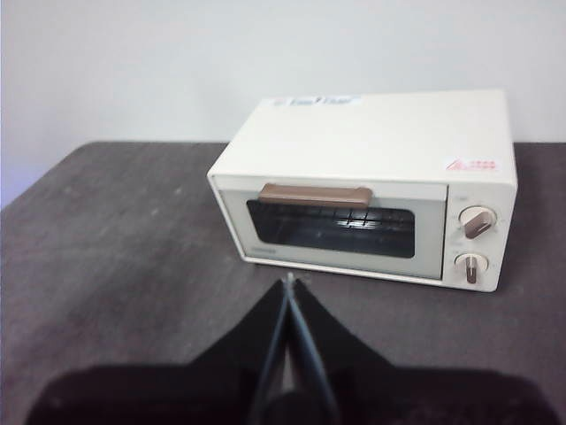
distance camera to the oven (inches):
17.6
